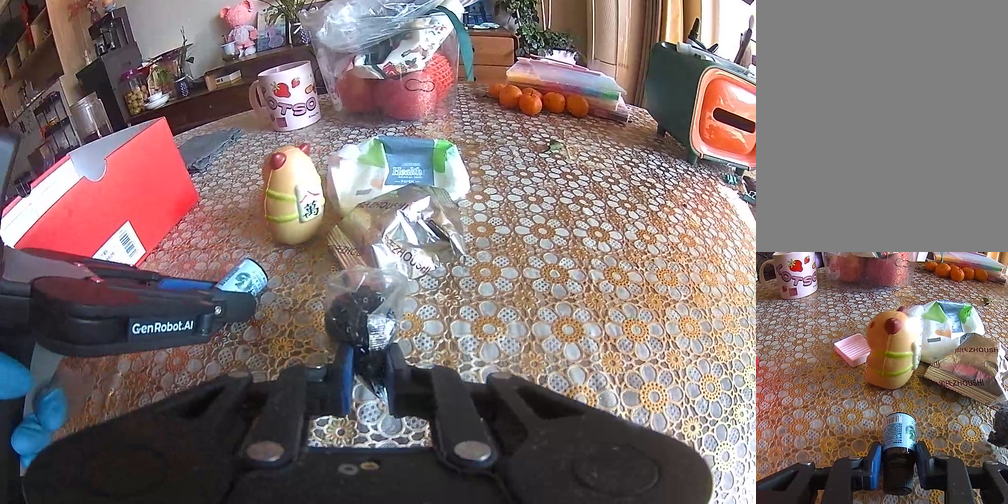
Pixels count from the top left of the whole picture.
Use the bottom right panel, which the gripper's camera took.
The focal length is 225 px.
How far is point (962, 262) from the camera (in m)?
0.47
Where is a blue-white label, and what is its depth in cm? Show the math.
Position in the image: (899, 442)
Opposite edges: (883, 432), (915, 431)
Apparent size = √((915 - 883)² + (432 - 431)²) = 32 px
Actual size ≈ 2.1 cm
Depth = focal length × actual size / apparent size = 225 × 2.1 / 32 = 14.8 cm
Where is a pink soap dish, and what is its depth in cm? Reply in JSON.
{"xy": [853, 348], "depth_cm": 24.7}
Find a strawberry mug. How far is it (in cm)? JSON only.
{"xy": [795, 272], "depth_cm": 32.3}
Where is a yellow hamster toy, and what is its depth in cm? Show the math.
Position in the image: (891, 350)
Opposite edges: (869, 347), (920, 350)
Apparent size = √((920 - 869)² + (350 - 347)²) = 51 px
Actual size ≈ 4.5 cm
Depth = focal length × actual size / apparent size = 225 × 4.5 / 51 = 19.9 cm
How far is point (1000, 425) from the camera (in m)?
0.16
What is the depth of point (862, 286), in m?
0.40
